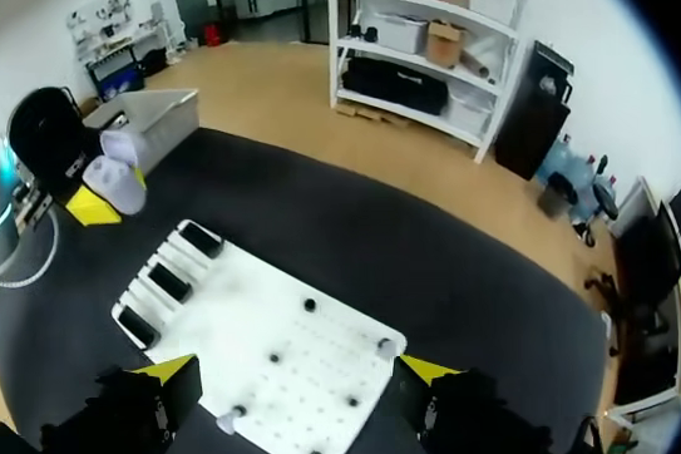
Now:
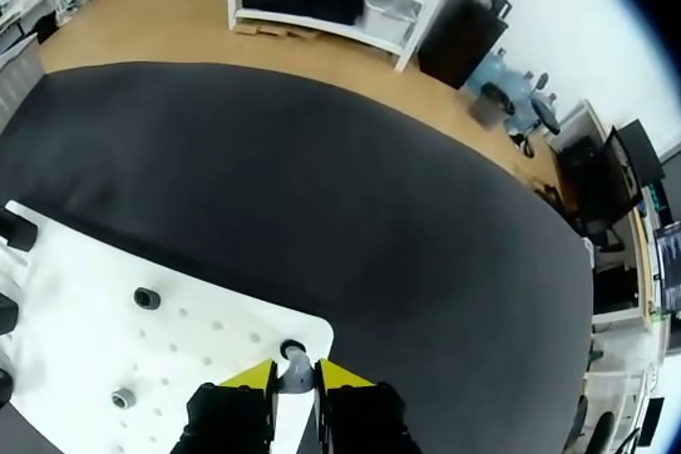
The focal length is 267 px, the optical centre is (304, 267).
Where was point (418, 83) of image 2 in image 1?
[493, 176]
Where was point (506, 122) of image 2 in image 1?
[570, 211]
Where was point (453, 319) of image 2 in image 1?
[475, 351]
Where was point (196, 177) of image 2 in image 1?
[340, 248]
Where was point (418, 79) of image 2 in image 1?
[494, 171]
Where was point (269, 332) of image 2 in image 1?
[372, 335]
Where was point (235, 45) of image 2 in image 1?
[337, 128]
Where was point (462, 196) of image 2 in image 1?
[492, 278]
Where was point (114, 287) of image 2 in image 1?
[284, 296]
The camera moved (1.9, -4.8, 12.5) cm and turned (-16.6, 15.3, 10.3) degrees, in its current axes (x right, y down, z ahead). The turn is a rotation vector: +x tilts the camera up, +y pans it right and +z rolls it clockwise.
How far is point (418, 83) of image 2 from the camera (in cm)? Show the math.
Match in image 1: (493, 176)
Lens distortion: too large to triangulate
Depth by eye ≈ 127.1 cm
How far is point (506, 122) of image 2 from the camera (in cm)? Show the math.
Match in image 1: (570, 211)
Lens distortion: too large to triangulate
Depth by eye ≈ 129.6 cm
